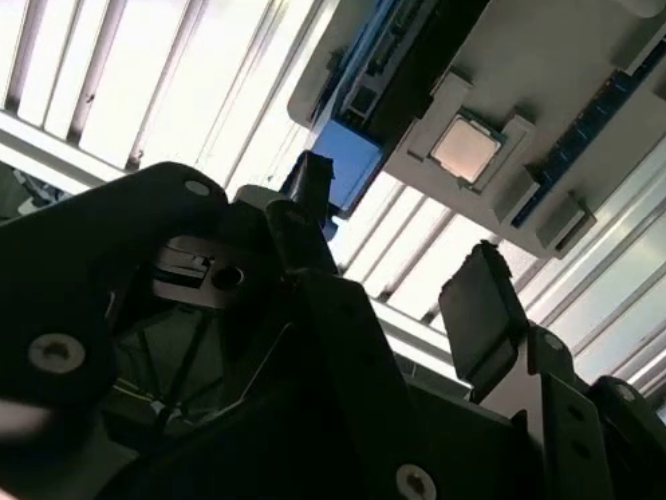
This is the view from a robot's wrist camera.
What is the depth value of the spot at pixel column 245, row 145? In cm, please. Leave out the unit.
35.1

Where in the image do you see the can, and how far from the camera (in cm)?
not found

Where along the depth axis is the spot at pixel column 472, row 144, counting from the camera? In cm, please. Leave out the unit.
31.9

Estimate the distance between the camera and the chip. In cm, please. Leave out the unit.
32.1

